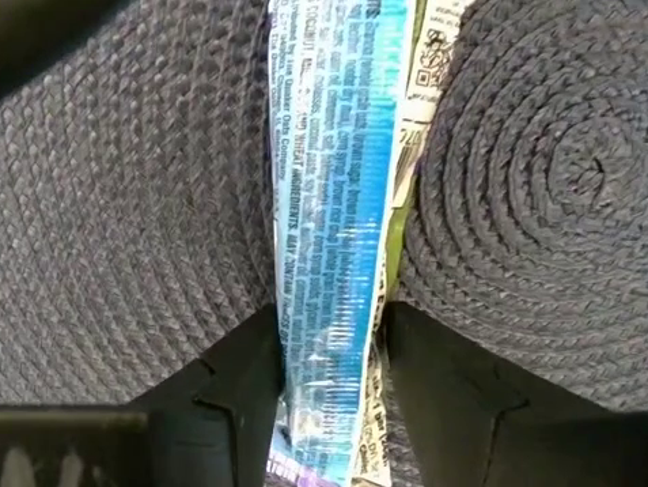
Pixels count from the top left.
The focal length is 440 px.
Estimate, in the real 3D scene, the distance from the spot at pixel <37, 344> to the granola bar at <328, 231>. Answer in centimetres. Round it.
9 centimetres.
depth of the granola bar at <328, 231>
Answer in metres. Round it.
0.09 metres.
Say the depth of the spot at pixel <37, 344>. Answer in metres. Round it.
0.12 metres.
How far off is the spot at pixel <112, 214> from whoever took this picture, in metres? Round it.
0.10 metres.
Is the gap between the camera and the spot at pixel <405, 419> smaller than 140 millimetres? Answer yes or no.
Yes.
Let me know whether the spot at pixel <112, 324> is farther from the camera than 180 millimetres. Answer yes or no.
No.
